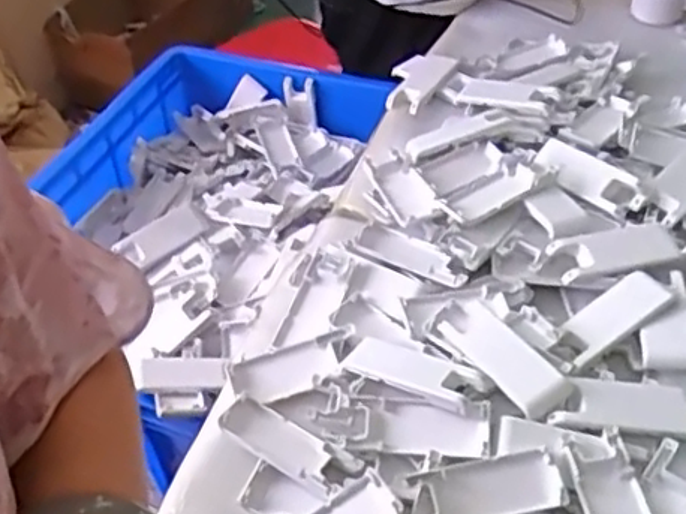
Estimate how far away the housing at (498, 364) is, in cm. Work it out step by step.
Endpoints: (446, 309), (558, 407)
Real size ≈ 10.8 cm
Size in pixels = √((558 − 446)² + (407 − 309)²) = 149 px
Focal length ≈ 840 px
Distance = focal length × real size ÷ size in pixels = 840 × 10.8 ÷ 149 = 60.9 cm
